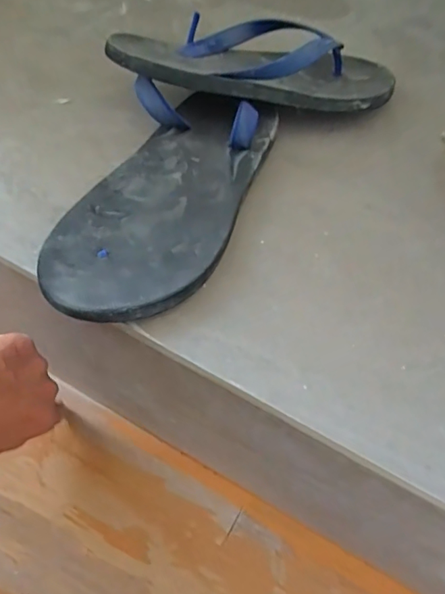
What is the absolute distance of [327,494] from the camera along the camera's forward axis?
1.238 feet

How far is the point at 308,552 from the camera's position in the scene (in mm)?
444

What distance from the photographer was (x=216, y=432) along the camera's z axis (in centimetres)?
39.9

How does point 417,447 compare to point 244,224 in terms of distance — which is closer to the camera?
point 417,447

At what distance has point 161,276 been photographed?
1.147 feet

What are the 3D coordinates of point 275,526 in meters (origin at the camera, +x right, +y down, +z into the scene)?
(0.047, 0.204, 0.454)

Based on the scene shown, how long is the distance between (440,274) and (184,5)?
45.8cm

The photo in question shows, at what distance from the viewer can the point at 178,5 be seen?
619 mm

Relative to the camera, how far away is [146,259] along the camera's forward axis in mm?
362

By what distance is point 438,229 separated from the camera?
43.2 cm

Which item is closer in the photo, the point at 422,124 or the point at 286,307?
the point at 286,307

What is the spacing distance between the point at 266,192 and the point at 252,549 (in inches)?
12.06

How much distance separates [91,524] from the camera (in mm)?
432

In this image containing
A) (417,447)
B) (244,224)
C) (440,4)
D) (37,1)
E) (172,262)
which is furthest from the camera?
(440,4)

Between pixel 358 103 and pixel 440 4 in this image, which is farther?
pixel 440 4

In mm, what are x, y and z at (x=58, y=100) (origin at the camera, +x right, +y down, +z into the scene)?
(-158, -189, 476)

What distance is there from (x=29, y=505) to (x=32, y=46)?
461mm

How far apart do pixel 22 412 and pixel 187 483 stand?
0.171 meters

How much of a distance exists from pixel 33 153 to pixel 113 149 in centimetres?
7.0

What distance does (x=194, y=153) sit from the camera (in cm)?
43.5

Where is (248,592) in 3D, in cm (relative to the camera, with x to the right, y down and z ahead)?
(2.1, 24.4, 41.9)

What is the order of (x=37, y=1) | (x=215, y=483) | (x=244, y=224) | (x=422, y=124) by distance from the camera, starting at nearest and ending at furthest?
(x=244, y=224)
(x=215, y=483)
(x=422, y=124)
(x=37, y=1)
